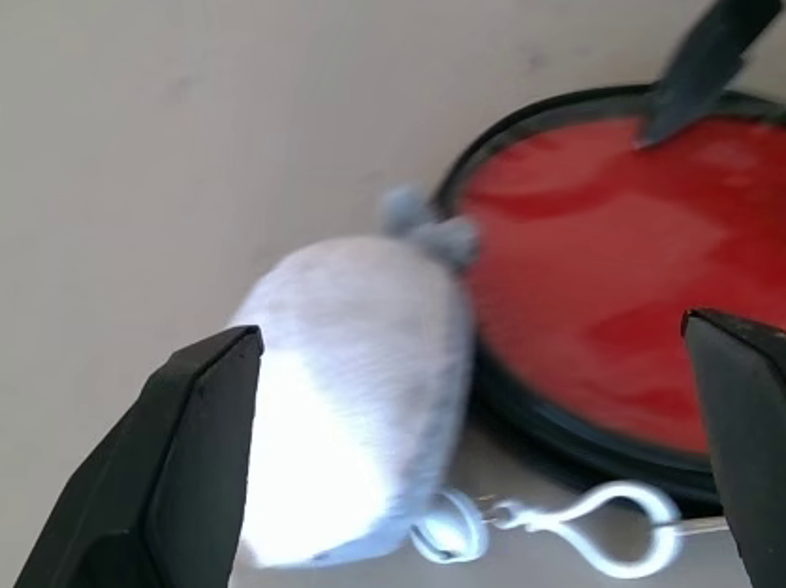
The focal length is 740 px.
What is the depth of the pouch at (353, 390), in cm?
18.4
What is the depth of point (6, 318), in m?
0.262
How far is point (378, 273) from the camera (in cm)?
18.5
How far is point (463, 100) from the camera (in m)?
0.336
